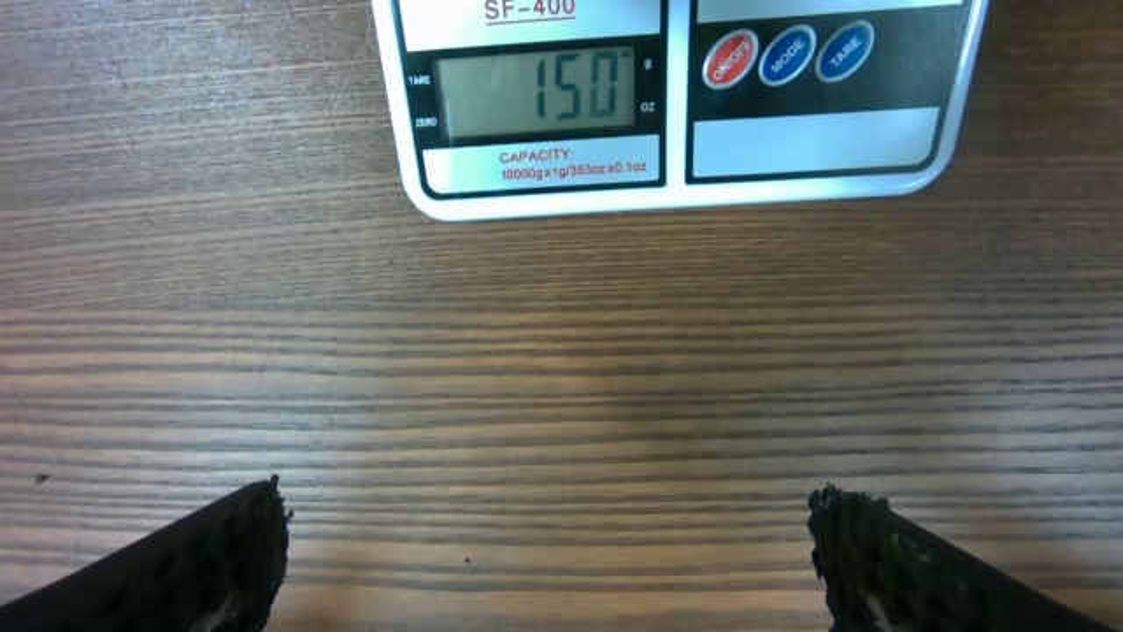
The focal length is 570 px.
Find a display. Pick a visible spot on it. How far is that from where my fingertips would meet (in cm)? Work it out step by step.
Where the fingertips would meet: at (557, 519), depth ~ 9.5 cm
Display: at (558, 90), depth ~ 14.9 cm
Forward = object depth - fingertip depth = 14.9 - 9.5 = 5.4 cm
Right of the fingertips ~ 0.0 cm
Down from the fingertips ~ -9.3 cm
Straight-line distance = sqrt(forward**2 + right**2 + down**2) = sqrt(5.4**2 + 0.0**2 + (-9.3)**2) = 10.8 cm
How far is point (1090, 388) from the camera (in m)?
0.192
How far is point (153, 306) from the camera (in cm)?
19.0
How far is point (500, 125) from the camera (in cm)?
15.3
